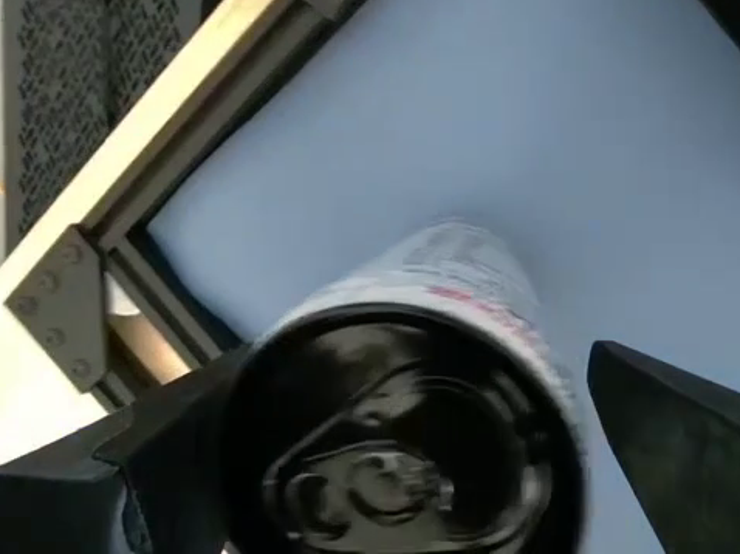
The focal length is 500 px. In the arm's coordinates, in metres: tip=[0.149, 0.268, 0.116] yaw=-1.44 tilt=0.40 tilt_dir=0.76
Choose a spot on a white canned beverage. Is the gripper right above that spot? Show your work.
White canned beverage: pixel (403, 443)
Spot straight below the gripper: (428, 368)
Offset right in the picture ≈ 0.001 m
Offset up in the picture ≈ -0.004 m
Picture right, in the arm's axes = (cos(yaw), sin(yaw)) = (cos(-1.44), sin(-1.44)) = (0.130, -0.991)
Picture up, in the arm's axes = (-sin(yaw), cos(yaw)) = (0.991, 0.130)
Move = offset right * picture right + offset up * picture up = 0.001 * (0.130, -0.991) + (-0.004) * (0.991, 0.130) = (-0.004, -0.002) m
Goal = tip + move = (0.149, 0.268) + (-0.004, -0.002) = (0.145, 0.266) m
Length of the move = sqrt((-0.004)^2 + (-0.002)^2) = 0.004 m
Lined up (within 0.02 m)? 0.004 < 0.02, so yes
